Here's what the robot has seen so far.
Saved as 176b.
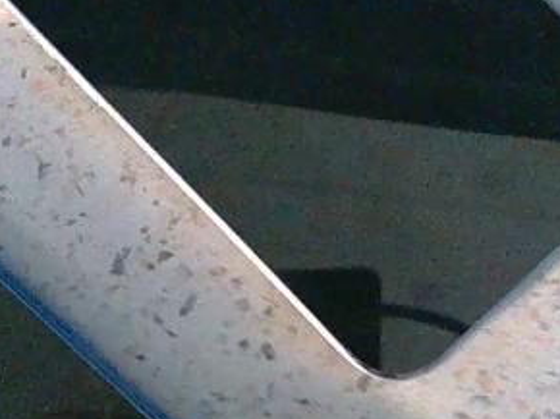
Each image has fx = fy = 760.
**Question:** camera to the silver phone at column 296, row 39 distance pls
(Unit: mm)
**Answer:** roughly 145 millimetres

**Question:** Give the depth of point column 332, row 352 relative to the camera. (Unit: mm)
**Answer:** roughly 144 millimetres

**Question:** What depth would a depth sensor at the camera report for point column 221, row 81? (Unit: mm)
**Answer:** roughly 145 millimetres

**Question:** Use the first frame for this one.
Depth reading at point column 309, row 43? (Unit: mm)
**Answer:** roughly 145 millimetres

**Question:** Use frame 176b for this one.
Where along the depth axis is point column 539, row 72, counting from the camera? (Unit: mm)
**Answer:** roughly 143 millimetres

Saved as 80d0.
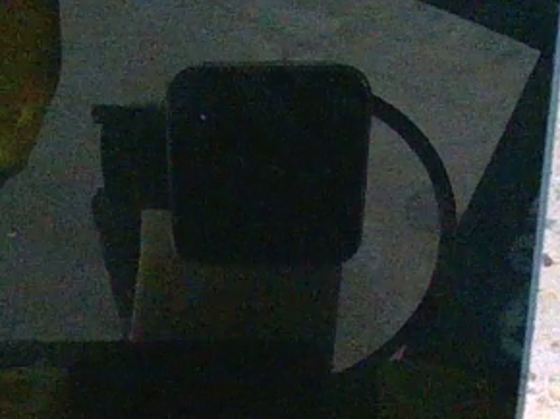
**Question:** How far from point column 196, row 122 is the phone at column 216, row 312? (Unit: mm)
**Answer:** roughly 20 millimetres

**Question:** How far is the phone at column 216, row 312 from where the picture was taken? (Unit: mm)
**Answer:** roughly 82 millimetres

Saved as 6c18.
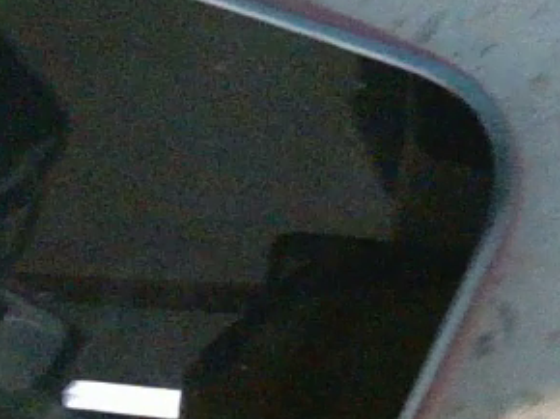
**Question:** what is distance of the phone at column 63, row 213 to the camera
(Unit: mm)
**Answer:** roughly 94 millimetres

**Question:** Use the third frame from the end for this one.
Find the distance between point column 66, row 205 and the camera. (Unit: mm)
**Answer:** roughly 151 millimetres

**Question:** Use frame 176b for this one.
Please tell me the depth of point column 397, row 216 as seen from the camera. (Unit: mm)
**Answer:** roughly 140 millimetres

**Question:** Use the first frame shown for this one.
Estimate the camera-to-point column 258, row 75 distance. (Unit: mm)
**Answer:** roughly 145 millimetres

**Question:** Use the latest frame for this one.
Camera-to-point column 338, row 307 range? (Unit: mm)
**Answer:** roughly 89 millimetres

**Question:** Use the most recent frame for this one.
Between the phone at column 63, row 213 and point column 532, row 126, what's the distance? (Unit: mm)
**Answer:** roughly 56 millimetres

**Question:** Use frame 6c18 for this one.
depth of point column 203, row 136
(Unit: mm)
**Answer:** roughly 89 millimetres

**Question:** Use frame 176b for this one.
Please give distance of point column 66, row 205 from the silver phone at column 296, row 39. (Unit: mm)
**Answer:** roughly 55 millimetres

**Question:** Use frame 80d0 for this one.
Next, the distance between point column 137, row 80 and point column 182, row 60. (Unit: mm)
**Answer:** roughly 5 millimetres

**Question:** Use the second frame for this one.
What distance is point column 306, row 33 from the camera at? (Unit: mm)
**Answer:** roughly 81 millimetres

